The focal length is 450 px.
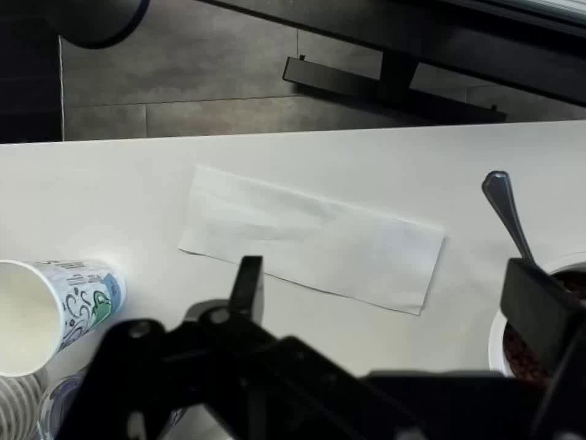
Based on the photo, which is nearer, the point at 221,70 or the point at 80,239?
the point at 80,239

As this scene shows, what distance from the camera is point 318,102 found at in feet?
3.929

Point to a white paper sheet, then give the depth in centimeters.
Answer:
[319, 240], 40.3 centimeters

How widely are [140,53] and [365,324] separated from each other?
116.7 centimetres

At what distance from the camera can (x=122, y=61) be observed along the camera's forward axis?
1.298 m

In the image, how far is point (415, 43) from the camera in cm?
42.1

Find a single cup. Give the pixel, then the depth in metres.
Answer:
(40, 314), 0.404 metres

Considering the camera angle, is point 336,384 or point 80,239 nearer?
point 336,384

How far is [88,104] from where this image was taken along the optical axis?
4.336 ft

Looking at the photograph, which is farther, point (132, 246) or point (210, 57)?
point (210, 57)

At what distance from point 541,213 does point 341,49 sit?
934mm

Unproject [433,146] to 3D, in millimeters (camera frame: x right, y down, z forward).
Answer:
(120, -63, 383)

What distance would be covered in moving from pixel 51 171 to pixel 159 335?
1.330 ft

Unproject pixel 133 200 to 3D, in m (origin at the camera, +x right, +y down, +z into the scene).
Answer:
(-0.153, -0.019, 0.433)

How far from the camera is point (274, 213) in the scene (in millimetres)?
409

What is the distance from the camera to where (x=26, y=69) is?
136.2cm

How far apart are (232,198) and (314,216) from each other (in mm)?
78

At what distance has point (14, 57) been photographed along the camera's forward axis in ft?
4.484

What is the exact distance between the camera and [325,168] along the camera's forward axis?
40.0 centimetres
